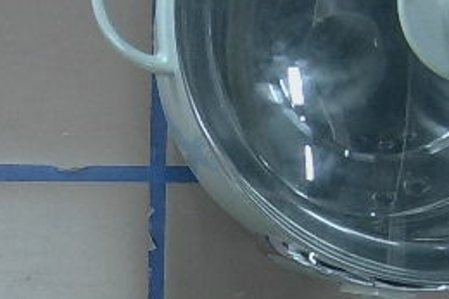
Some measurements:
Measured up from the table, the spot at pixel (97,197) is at 0.0 inches.
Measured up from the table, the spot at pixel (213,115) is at 5.6 inches.
